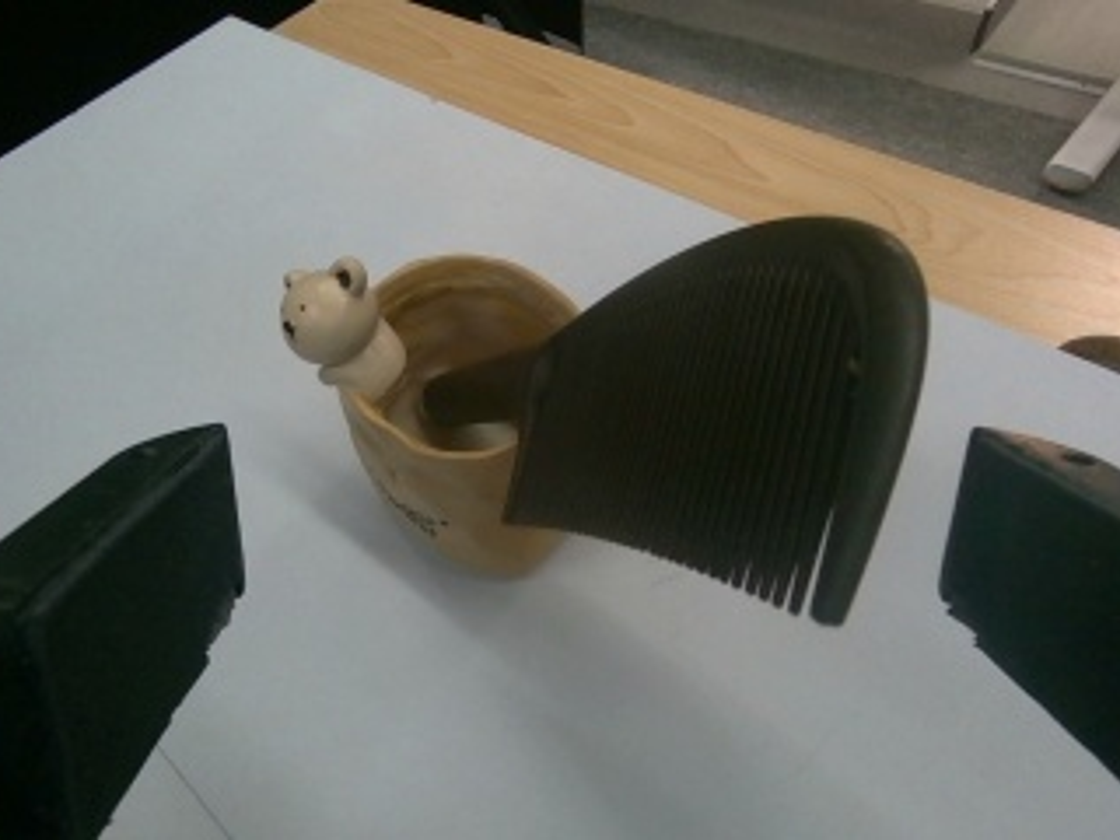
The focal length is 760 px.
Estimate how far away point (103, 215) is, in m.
0.403
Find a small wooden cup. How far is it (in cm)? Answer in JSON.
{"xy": [474, 306], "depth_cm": 24.7}
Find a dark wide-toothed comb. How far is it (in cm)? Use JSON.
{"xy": [708, 407], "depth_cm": 10.8}
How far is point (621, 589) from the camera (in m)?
0.246
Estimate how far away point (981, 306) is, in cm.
31.8
